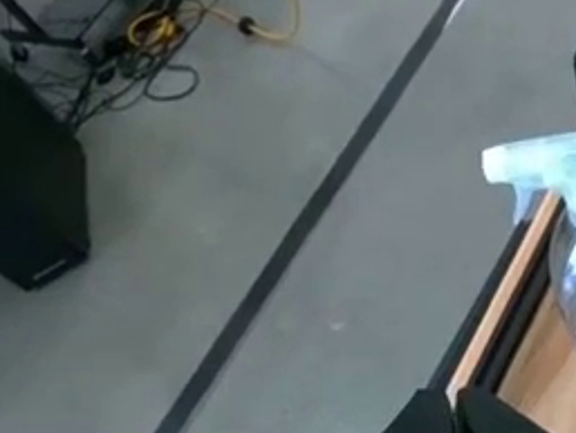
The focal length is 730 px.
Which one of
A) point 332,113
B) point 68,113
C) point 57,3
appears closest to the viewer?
point 332,113

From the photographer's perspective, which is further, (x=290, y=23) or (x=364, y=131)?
(x=290, y=23)

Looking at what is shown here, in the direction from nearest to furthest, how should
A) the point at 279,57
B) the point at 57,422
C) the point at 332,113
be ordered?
1. the point at 57,422
2. the point at 332,113
3. the point at 279,57

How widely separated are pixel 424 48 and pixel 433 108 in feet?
0.920

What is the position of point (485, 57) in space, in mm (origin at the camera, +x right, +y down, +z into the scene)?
(587, -469, 2144)

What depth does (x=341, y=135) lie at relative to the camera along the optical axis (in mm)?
2237

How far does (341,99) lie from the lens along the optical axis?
7.664 feet

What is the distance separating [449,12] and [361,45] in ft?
0.997

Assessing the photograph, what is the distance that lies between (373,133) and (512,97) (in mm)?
417

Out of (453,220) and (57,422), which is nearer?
(453,220)

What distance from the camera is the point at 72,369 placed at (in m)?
2.188

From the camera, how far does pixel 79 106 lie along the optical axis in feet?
9.991

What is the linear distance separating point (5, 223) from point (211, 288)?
668 millimetres

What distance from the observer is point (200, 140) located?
2.568 meters

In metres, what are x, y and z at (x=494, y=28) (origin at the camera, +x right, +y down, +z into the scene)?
(0.629, -0.570, 2.205)

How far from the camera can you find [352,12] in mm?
2601

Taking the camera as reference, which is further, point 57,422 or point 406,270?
point 57,422

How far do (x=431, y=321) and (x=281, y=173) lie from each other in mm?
782

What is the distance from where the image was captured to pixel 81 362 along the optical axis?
218.7 cm

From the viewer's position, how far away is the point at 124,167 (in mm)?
2694

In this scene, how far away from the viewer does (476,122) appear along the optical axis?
2002 millimetres

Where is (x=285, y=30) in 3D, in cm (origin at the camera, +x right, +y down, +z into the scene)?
(0.4, -66.6, 273.0)

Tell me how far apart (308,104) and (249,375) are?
964 mm
